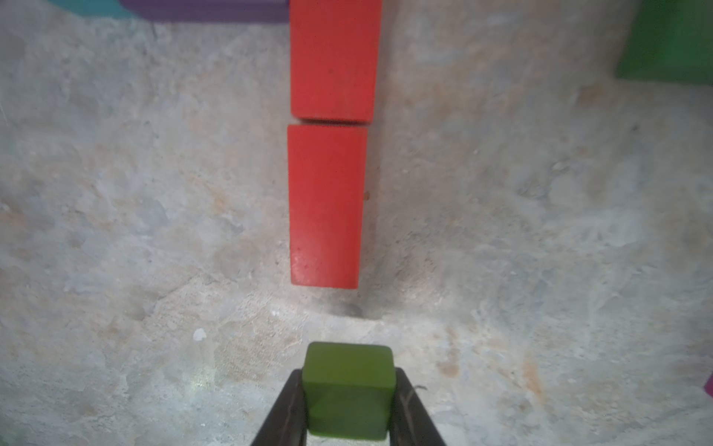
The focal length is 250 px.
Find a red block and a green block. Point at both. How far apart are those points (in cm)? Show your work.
Red block: at (325, 149), depth ≈ 9.2 cm
Green block: at (347, 372), depth ≈ 8.1 cm
Gap across the image ≈ 7.1 cm
Depth gap = 9.2 - 8.1 = 1.1 cm
Straight-line distance = √(gap across the image² + depth gap²) = √(7.1² + 1.1²) = 7.2 cm
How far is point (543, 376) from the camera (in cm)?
12.7
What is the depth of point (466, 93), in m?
0.098
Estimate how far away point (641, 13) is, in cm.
8.3
